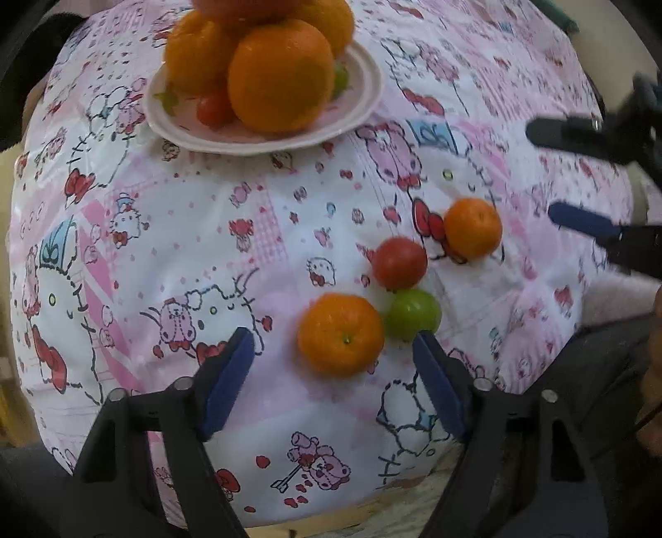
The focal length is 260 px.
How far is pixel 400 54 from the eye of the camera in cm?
21.1

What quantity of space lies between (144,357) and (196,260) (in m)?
0.070

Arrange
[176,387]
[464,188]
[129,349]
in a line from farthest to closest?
1. [464,188]
2. [129,349]
3. [176,387]

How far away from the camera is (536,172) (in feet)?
0.667

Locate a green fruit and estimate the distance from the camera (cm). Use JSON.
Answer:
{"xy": [414, 315], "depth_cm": 13.4}

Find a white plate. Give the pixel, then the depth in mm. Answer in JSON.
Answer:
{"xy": [364, 83], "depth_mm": 174}

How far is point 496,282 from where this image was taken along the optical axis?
17.1 cm

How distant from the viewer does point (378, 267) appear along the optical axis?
5.75 inches

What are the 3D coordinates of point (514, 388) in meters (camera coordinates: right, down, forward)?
(0.154, 0.104, 0.156)

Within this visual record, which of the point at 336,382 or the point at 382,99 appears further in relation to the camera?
the point at 382,99

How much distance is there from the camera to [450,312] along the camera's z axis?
0.158 meters

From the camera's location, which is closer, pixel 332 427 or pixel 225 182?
pixel 332 427

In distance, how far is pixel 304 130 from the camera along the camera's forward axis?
154mm

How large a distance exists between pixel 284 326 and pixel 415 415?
0.101m

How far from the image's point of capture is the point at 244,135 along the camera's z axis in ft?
0.504

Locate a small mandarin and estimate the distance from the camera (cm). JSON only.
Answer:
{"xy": [340, 334], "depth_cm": 11.5}

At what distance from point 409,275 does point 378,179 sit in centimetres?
7.5

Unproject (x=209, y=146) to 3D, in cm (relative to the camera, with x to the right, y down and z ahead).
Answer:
(-7.6, -7.2, 13.1)

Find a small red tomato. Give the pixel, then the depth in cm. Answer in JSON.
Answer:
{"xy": [213, 110], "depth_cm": 14.0}

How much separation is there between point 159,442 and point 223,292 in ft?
0.371

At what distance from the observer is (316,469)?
0.121m
